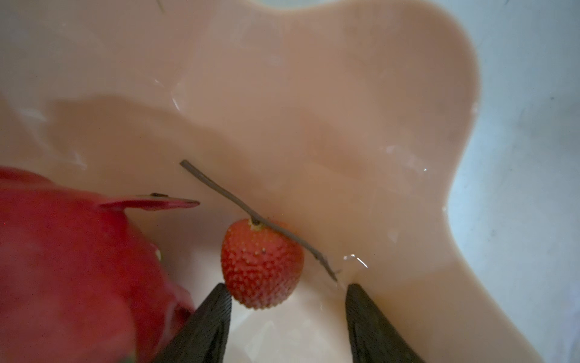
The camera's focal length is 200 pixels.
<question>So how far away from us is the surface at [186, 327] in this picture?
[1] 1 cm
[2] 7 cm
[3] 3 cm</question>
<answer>2</answer>
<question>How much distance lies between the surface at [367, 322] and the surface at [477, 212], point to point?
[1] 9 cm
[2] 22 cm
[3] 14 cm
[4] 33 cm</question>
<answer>1</answer>
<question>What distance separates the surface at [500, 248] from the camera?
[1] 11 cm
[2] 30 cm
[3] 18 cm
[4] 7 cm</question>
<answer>1</answer>
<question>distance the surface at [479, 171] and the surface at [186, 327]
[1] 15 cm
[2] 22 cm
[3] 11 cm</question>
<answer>1</answer>
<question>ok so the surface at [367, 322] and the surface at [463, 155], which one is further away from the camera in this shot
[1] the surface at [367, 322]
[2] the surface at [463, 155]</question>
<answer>2</answer>
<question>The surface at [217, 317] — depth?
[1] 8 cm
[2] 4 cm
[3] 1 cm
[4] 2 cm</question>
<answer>1</answer>
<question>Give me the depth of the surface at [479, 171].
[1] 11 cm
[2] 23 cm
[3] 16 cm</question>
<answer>1</answer>
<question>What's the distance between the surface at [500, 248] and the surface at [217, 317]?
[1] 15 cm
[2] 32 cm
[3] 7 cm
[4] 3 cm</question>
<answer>1</answer>
